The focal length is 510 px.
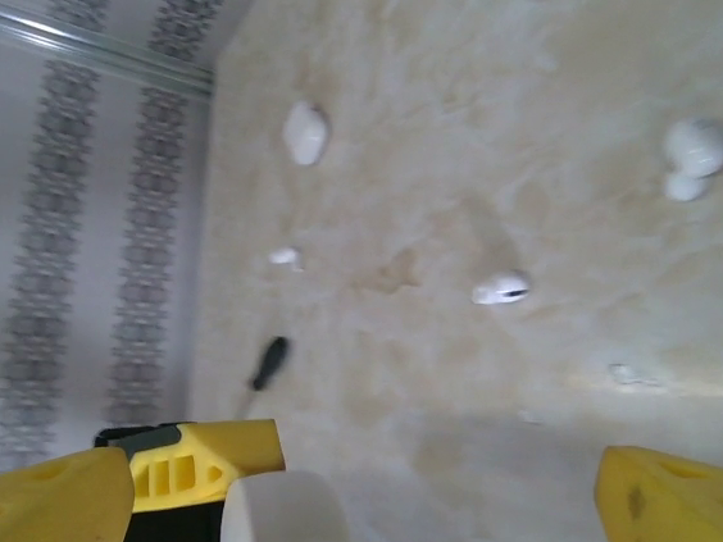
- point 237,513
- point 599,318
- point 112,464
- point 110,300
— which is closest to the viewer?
point 112,464

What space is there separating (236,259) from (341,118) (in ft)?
0.87

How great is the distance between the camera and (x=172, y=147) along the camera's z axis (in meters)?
0.83

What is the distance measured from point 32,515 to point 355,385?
0.29 m

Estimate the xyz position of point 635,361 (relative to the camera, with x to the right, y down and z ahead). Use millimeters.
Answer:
(102, 34, 186)

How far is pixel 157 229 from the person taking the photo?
0.80 meters

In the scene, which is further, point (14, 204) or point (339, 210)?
point (14, 204)

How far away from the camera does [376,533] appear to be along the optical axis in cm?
30.9

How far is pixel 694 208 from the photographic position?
176mm

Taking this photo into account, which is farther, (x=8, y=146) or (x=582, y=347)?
(x=8, y=146)

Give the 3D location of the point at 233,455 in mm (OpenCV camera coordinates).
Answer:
(-39, 56, 151)

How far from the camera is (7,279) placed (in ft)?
2.24

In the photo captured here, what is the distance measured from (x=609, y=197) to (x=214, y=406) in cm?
54.5

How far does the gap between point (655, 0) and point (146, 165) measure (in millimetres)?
763

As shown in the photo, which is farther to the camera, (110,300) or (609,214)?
(110,300)

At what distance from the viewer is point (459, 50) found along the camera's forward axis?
0.977 feet

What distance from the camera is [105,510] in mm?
84

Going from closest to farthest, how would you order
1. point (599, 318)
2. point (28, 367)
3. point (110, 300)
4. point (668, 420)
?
point (668, 420), point (599, 318), point (28, 367), point (110, 300)

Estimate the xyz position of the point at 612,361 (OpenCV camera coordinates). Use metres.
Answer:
(0.097, 0.035, 0.194)

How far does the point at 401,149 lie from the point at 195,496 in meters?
0.25

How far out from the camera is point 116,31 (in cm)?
75.6

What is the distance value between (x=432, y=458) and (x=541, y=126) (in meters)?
0.18

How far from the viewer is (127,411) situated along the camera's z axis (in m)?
0.73
